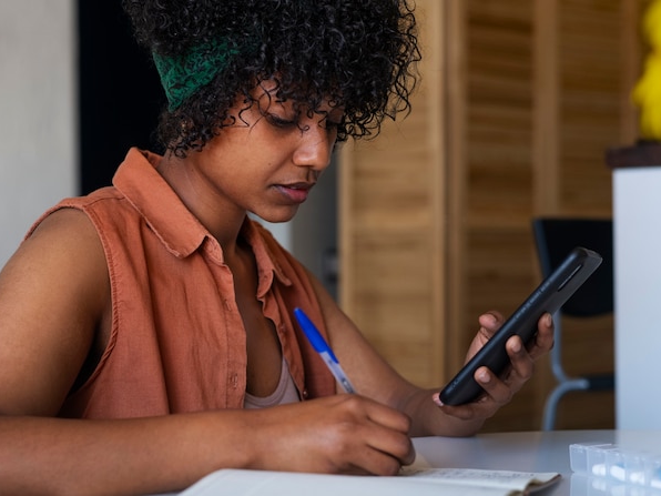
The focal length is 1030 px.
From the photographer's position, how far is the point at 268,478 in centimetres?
75

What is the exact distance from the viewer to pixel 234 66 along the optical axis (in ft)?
3.57

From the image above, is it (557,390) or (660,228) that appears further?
(557,390)

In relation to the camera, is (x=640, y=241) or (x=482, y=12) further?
(x=482, y=12)

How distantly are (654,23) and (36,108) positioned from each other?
1.58 metres

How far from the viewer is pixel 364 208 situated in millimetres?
3579

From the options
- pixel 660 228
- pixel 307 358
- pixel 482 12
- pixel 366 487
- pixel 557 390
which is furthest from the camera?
pixel 482 12

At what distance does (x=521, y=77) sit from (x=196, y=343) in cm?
272

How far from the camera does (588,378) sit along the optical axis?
2606mm

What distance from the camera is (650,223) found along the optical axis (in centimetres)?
169

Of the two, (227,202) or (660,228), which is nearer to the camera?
(227,202)

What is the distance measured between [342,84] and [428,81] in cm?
235

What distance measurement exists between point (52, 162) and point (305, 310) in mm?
1630

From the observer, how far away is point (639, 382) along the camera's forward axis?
66.6 inches

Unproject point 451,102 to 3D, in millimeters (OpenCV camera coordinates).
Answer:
(400, -479, 3389)

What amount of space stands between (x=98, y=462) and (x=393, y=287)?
272cm

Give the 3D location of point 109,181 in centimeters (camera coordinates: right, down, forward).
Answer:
(-63, -19, 293)

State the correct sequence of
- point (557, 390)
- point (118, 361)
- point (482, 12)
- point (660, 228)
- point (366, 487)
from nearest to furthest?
point (366, 487) < point (118, 361) < point (660, 228) < point (557, 390) < point (482, 12)

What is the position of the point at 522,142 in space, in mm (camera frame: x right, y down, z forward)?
(678, -371, 3617)

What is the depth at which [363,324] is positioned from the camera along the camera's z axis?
3.58 m

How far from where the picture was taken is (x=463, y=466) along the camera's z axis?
0.95 meters

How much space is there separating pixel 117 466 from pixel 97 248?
0.27 m

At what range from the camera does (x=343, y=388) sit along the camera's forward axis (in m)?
1.24
